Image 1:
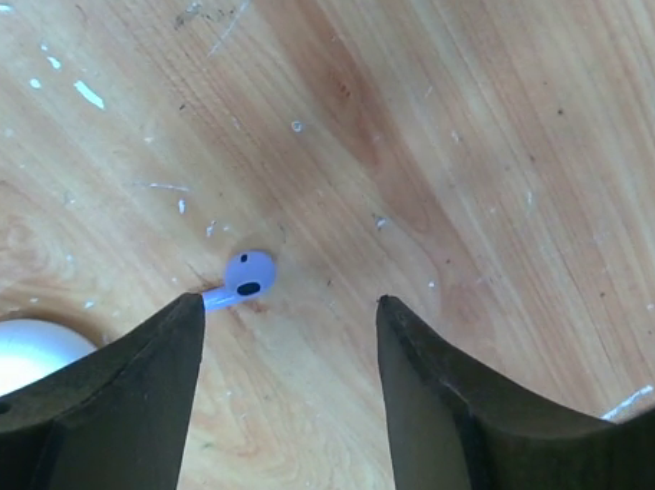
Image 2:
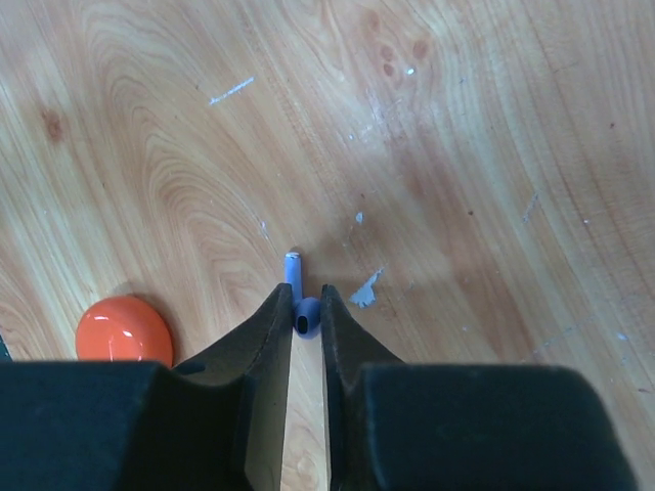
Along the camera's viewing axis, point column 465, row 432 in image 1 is 67 mm out.
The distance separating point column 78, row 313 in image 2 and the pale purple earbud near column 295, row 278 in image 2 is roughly 136 mm.
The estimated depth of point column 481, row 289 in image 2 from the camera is 132 mm.
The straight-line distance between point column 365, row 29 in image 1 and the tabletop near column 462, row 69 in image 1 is 29 mm.
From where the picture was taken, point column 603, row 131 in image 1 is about 164 mm away.
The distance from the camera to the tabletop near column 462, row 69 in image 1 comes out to 150 mm.
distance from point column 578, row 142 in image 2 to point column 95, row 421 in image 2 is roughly 133 mm
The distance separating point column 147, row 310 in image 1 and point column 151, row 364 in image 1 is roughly 78 mm.
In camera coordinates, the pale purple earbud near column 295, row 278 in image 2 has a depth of 152 mm.
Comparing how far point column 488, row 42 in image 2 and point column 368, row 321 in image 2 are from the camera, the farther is point column 368, row 321 in image 2.
